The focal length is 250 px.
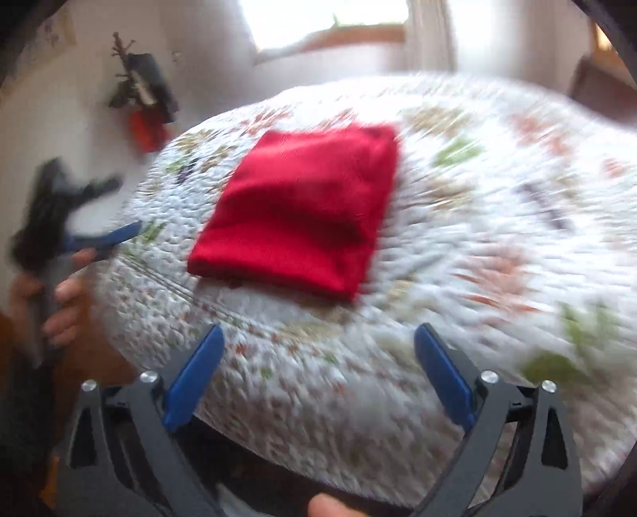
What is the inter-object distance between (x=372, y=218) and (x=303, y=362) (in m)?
0.16

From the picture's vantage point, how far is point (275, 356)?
0.22 m

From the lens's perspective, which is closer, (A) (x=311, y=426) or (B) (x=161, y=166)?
(A) (x=311, y=426)

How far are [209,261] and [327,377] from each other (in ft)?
0.62

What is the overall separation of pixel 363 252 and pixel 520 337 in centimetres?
17.5

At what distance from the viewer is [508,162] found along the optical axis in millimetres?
267

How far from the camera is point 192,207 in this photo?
0.40 metres

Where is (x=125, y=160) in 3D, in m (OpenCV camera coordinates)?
(-1.818, -0.946, 1.589)

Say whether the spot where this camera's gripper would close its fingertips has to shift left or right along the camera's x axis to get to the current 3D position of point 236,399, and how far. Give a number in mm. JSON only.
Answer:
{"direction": "left", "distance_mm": 84}

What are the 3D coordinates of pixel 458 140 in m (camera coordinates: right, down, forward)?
(0.223, -0.196, 0.313)

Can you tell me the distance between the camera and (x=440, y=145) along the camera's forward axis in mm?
310

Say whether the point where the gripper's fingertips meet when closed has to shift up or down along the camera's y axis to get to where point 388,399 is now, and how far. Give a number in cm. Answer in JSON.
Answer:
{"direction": "down", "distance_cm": 7.2}

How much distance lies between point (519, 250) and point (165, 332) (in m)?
0.43

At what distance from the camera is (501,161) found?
0.892ft

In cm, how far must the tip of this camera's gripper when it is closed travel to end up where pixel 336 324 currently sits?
9.4

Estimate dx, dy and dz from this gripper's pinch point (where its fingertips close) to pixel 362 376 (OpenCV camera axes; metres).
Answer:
(0.034, 0.058, 0.055)

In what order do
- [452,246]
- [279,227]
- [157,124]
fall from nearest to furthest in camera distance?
[452,246]
[279,227]
[157,124]

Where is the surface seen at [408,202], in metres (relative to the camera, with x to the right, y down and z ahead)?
(0.100, -0.068, 0.262)

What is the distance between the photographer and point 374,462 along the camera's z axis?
14.4 centimetres

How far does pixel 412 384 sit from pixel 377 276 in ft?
0.35

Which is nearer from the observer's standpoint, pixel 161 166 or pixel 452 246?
pixel 452 246

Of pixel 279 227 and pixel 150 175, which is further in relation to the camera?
pixel 150 175

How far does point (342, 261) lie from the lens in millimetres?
239

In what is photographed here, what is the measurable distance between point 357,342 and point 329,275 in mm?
69

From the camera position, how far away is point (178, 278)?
31.3 cm

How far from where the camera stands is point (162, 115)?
1546 millimetres

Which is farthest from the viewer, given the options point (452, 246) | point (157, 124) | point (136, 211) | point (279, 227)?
point (157, 124)
